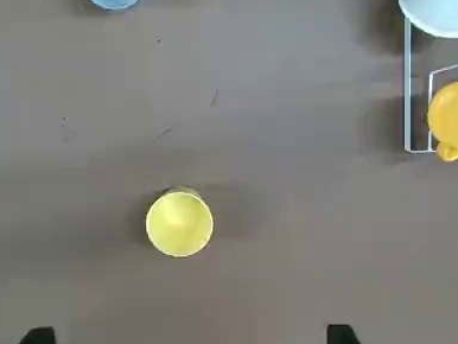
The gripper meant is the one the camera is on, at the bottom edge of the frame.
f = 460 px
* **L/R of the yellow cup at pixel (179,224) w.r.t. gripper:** Left
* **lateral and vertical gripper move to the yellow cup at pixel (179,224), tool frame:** 43 mm to the left / 62 mm down
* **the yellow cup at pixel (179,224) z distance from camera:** 559 mm
